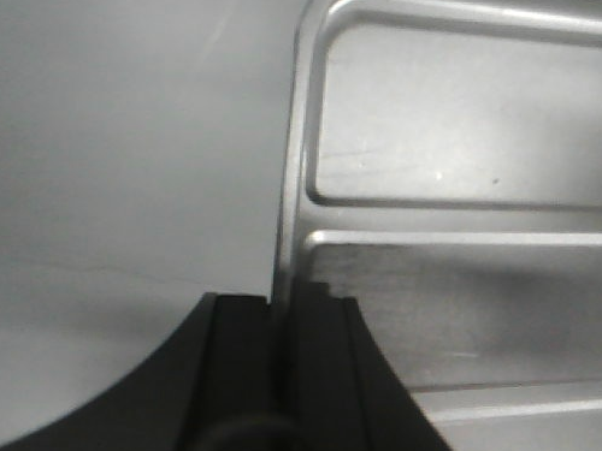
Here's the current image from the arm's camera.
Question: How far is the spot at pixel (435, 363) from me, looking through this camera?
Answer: The spot at pixel (435, 363) sits about 16.1 cm away.

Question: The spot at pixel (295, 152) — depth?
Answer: Estimated at 12.4 cm.

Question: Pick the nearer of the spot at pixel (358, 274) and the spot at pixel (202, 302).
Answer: That's the spot at pixel (202, 302).

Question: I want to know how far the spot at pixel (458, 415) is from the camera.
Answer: 16.3 cm or so.

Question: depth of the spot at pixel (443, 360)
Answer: I'd say 16.1 cm.

